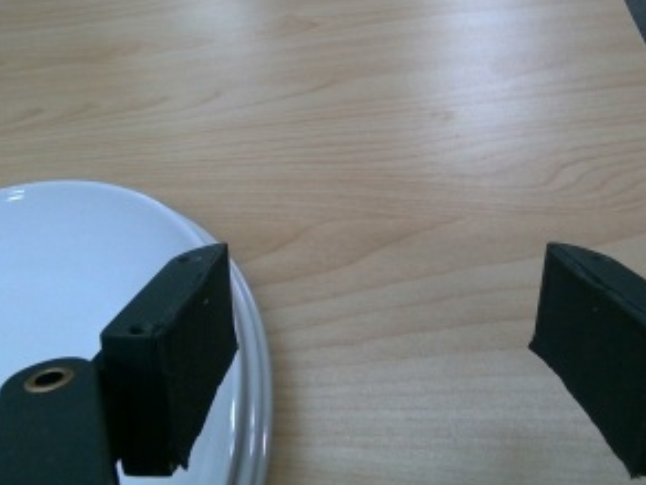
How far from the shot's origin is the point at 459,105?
0.222 metres

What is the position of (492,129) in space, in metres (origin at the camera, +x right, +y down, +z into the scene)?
(0.074, -0.049, 0.207)

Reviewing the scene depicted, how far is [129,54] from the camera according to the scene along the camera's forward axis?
1.053 feet

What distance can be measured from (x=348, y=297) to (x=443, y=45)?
0.524ft

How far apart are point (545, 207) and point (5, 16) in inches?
17.71

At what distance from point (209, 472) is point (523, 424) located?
3.37 inches

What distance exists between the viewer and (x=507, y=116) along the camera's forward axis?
0.210m

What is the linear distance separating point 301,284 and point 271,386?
42 mm

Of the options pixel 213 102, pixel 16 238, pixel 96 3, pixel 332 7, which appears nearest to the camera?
pixel 16 238

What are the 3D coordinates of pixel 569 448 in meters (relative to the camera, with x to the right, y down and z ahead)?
(0.067, 0.056, 0.126)

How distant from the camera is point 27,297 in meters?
0.192

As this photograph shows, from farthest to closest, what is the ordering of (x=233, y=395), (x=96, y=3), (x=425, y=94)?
(x=96, y=3)
(x=425, y=94)
(x=233, y=395)

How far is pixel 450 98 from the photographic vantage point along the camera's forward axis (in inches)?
8.89

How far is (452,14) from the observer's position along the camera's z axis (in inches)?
10.62

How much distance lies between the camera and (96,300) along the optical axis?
0.606ft

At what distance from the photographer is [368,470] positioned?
135 mm

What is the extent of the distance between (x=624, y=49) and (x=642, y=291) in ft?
0.650

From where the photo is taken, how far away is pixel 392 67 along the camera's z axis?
0.822 feet

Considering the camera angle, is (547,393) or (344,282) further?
(344,282)

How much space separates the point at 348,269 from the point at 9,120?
247mm

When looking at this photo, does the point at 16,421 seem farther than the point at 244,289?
No

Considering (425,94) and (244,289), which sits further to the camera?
(425,94)

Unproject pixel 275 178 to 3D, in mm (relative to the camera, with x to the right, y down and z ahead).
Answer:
(-21, -29, 218)
